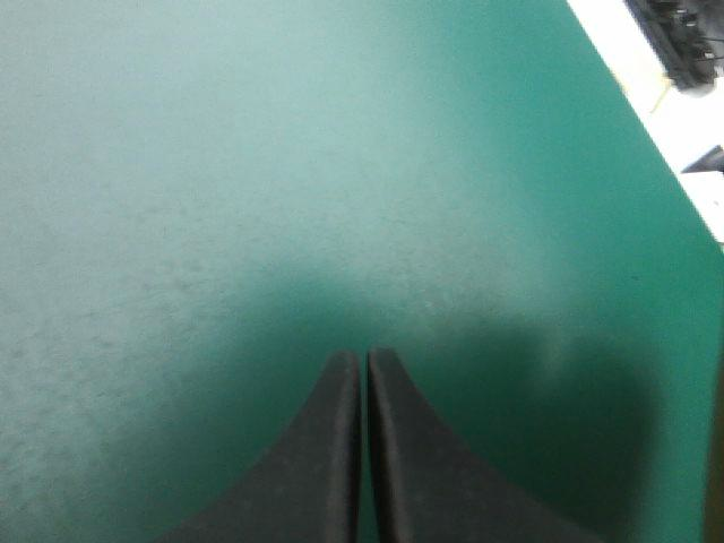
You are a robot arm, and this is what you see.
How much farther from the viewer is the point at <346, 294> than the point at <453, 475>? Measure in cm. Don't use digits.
Twenty-eight centimetres
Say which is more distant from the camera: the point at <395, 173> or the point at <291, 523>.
The point at <395, 173>
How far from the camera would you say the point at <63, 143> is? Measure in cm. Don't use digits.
Thirty-one centimetres
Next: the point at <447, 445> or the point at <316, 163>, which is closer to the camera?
The point at <447, 445>
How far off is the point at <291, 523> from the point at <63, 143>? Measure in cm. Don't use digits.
Thirty-one centimetres
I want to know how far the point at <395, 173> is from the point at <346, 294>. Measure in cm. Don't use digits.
Nine centimetres
